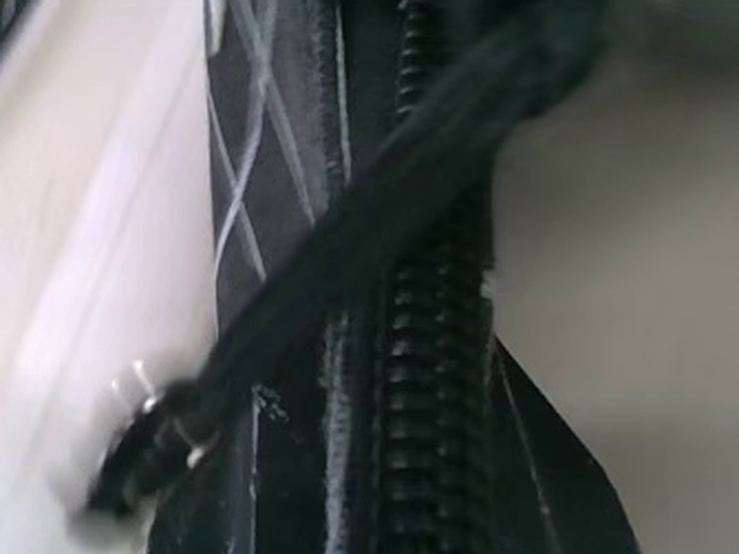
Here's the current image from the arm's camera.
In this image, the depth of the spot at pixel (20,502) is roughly 18.1 cm.
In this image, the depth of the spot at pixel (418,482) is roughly 6.0 cm.
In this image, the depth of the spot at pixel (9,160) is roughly 25.7 cm.
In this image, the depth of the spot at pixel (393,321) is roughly 6.3 cm.
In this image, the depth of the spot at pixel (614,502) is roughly 7.0 cm.
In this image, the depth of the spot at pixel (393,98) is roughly 6.7 cm.
